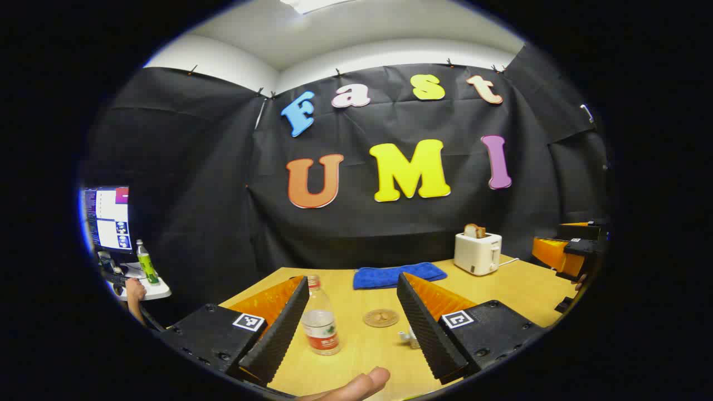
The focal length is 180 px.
Please tell me whether the spot at (341, 205) or the round coaster @ (381, 318) is farther from the camera.
A: the spot at (341, 205)
B: the round coaster @ (381, 318)
A

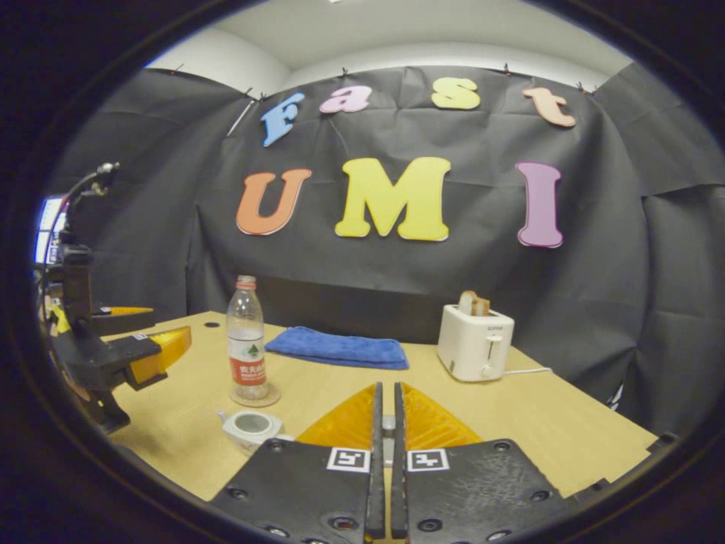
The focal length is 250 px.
Please tell me whether the white toaster @ (473, 343) or the bottle @ (246, 340) is farther from the camera.
A: the white toaster
B: the bottle
A

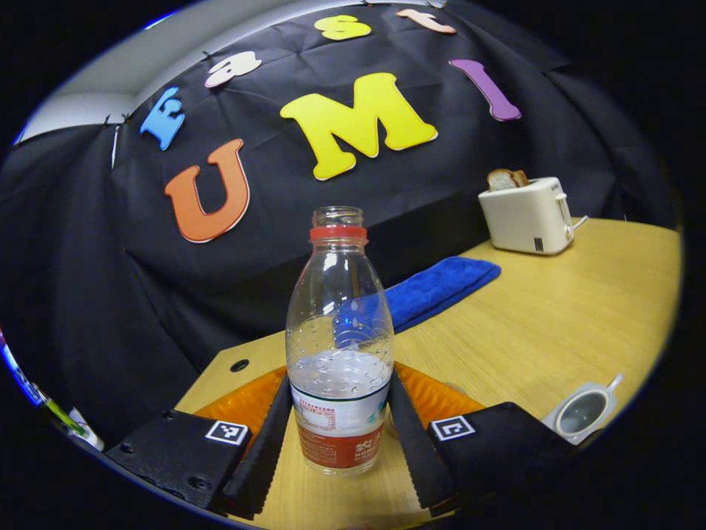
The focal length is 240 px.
Please tell me whether the bottle @ (340, 346) or the spot at (212, 338) is farther from the camera.
A: the spot at (212, 338)
B: the bottle @ (340, 346)
A

